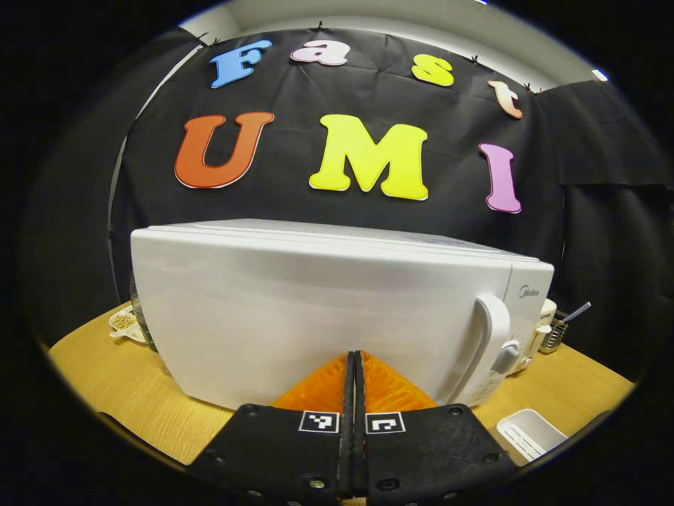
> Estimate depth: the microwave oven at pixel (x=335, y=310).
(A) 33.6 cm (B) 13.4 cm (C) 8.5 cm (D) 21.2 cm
B
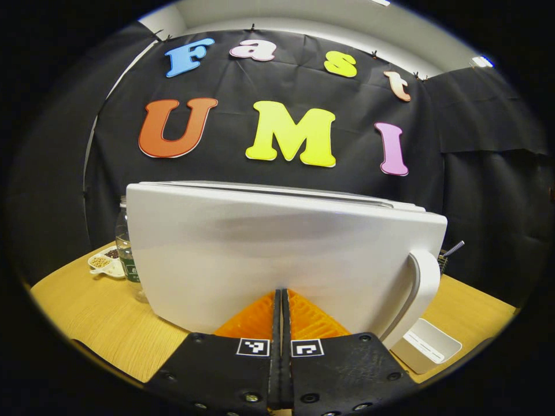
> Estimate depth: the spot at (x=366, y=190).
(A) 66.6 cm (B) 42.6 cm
A
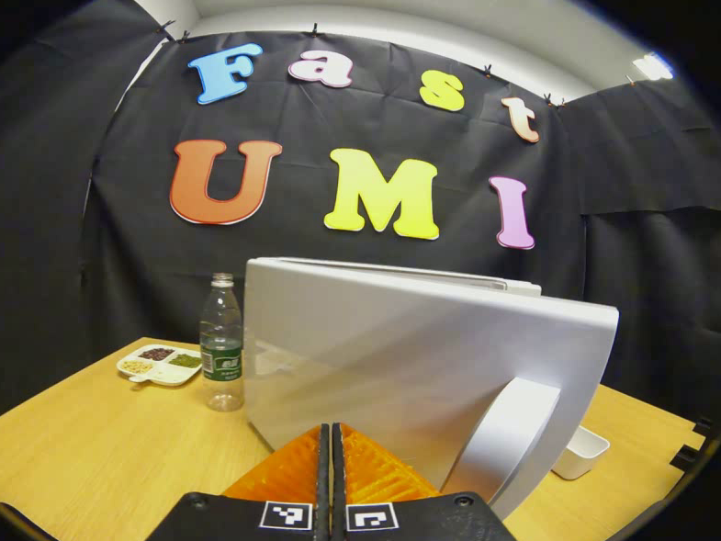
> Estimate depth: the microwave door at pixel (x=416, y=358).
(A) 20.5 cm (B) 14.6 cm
B
